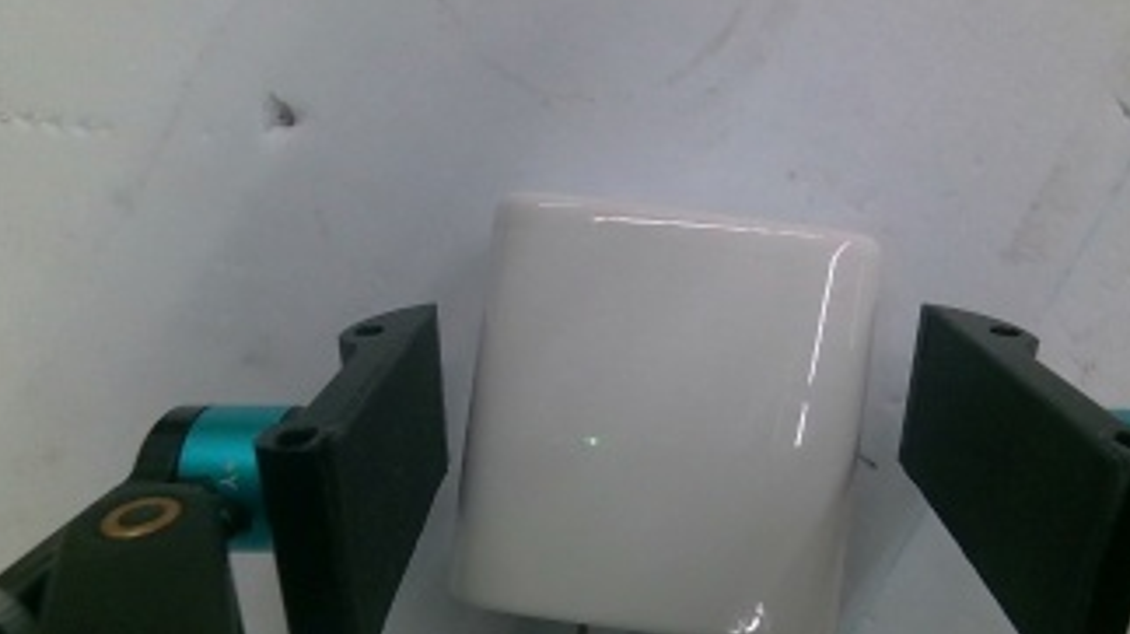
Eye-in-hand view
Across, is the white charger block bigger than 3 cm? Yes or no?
yes
